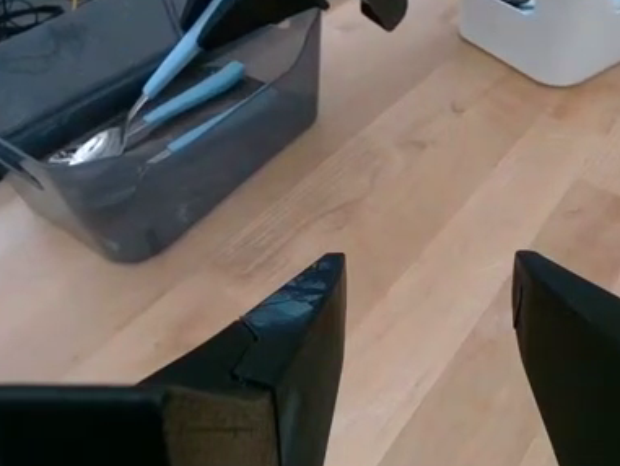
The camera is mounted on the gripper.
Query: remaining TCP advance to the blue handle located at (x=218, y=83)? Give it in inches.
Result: Approx. 11.7 in.
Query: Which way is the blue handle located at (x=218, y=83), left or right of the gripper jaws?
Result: Hmm, left.
